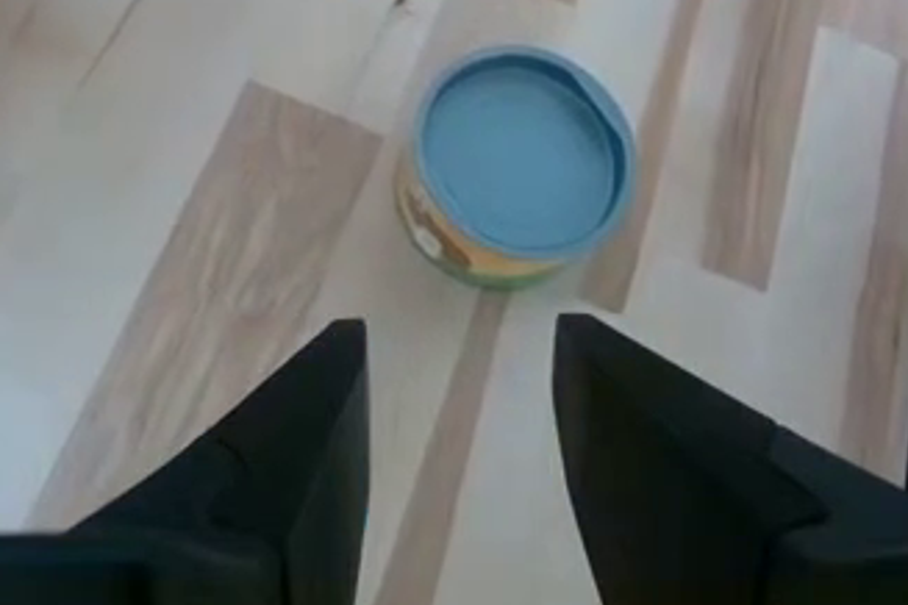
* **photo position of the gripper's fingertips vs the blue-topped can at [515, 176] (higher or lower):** Lower.
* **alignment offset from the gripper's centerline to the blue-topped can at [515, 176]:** Right by 2.8 centimetres, down by 2.5 centimetres.
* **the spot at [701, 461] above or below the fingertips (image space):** Below.
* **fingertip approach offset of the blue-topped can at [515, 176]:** 14.6 centimetres.
